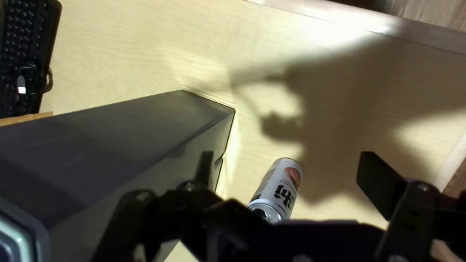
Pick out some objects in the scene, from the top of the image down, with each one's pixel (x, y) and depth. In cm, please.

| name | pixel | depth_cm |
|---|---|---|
| black keyboard | [28, 32] | 56.3 |
| gray box | [63, 178] | 19.0 |
| white beverage can | [275, 198] | 33.9 |

